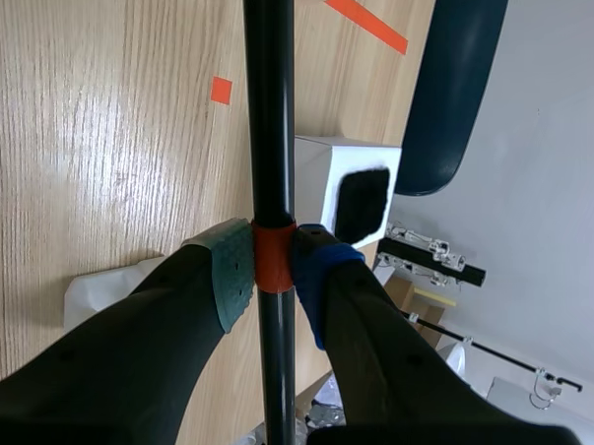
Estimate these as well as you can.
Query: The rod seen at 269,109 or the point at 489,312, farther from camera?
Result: The point at 489,312.
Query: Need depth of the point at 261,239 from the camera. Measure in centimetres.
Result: Roughly 11.5 centimetres.
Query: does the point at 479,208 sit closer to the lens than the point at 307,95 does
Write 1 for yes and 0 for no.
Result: 0
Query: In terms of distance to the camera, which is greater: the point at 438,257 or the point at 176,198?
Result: The farther one is the point at 438,257.
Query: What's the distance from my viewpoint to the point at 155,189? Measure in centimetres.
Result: Roughly 29.4 centimetres.
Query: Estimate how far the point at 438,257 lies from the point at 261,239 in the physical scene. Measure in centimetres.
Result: Estimated: 176.2 centimetres.
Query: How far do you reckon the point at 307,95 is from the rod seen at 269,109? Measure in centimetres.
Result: That's roughly 31.8 centimetres.
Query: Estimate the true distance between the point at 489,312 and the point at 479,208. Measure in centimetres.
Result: Straight line: 73.2 centimetres.
